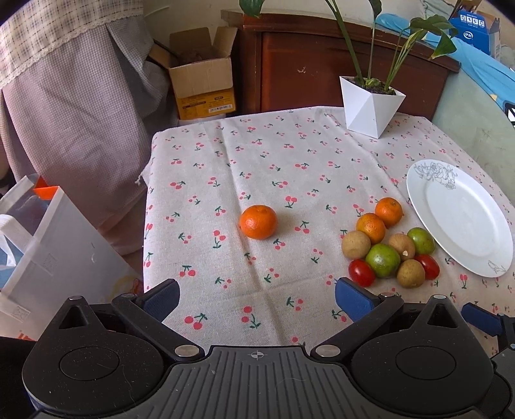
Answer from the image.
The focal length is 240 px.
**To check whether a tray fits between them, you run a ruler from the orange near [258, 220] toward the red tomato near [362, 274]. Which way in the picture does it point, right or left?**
Right.

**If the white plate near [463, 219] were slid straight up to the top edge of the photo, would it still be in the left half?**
No.

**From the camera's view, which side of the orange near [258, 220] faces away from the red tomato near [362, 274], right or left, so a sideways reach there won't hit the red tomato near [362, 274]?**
Left.

